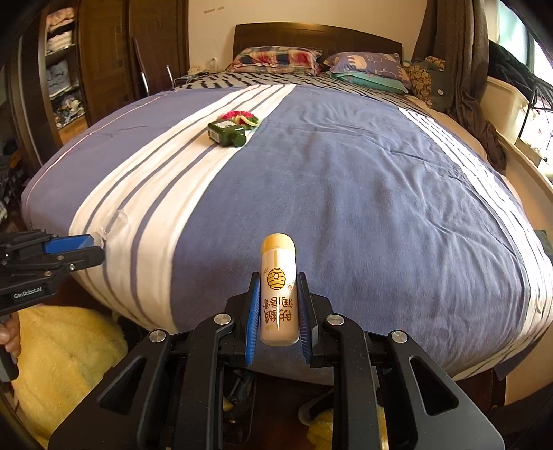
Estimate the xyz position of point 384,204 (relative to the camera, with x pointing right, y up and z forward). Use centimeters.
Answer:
(10.9, 2.4, 19.5)

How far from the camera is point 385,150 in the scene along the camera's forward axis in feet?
1.053

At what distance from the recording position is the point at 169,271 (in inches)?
6.32

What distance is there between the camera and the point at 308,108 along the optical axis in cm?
46.3

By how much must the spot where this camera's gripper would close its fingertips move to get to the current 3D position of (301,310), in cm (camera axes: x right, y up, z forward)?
(1.0, 0.1, -4.2)

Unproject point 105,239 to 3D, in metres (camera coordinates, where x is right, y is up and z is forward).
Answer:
(-0.183, -0.013, 0.174)

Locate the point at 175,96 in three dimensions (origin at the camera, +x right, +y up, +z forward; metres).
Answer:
(-0.406, 0.529, 0.672)

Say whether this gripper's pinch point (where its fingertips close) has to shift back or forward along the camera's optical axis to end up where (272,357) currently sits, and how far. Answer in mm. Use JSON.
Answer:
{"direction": "forward", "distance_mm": 20}

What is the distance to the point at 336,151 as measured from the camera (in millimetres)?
274

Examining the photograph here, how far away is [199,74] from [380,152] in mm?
1991

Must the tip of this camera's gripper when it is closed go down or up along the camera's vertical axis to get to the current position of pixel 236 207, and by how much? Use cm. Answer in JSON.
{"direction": "up", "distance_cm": 5.5}

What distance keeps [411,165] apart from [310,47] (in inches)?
66.73

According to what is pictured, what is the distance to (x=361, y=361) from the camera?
51mm

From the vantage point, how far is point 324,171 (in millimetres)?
232

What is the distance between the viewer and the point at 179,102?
1.894ft

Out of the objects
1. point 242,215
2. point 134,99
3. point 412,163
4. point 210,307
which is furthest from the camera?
point 134,99

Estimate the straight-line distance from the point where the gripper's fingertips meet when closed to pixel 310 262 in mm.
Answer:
38

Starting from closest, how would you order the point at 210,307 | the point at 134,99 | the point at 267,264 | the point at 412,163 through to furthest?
the point at 267,264 < the point at 210,307 < the point at 412,163 < the point at 134,99

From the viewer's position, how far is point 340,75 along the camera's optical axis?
1121 millimetres

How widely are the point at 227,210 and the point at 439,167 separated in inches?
15.53

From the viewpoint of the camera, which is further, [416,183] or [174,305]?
[416,183]

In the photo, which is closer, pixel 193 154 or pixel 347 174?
pixel 347 174

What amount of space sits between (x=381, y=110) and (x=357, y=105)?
0.089 meters

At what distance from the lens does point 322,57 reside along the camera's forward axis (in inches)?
51.43

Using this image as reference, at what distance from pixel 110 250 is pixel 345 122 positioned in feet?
1.566

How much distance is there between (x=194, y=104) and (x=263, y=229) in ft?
1.842

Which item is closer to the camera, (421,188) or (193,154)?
(421,188)
